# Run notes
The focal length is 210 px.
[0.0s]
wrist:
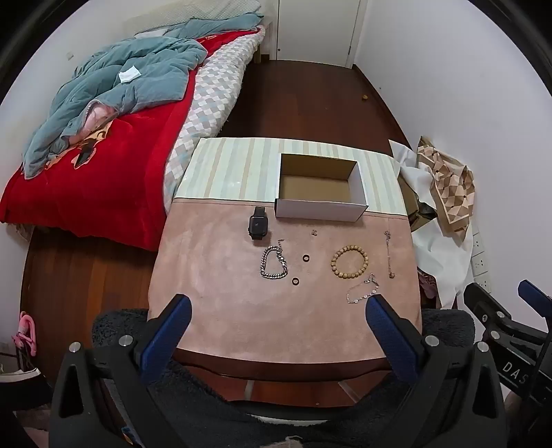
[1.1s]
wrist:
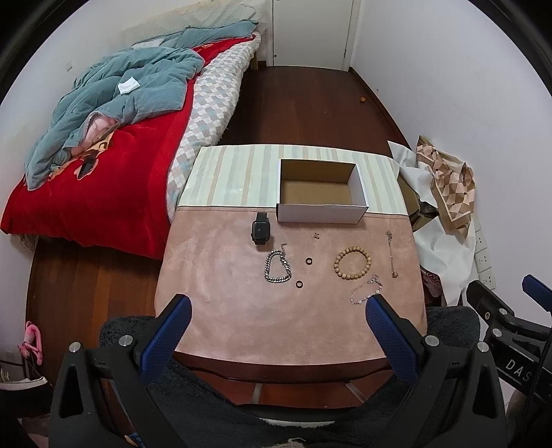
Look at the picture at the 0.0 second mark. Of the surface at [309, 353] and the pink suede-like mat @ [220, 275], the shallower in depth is the surface at [309, 353].
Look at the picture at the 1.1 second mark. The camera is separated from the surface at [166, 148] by 19.0 in.
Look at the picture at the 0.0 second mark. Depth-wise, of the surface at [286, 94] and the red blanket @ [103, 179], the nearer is the red blanket @ [103, 179].
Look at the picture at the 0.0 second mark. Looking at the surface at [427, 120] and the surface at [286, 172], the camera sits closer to the surface at [286, 172].
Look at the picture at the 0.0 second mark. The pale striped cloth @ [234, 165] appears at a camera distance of 19.6 in.
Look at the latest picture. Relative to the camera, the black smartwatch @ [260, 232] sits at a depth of 15.5 in.
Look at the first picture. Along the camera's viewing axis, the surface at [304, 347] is 13.4 in out.
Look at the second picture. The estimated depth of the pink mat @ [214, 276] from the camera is 15.7 in.
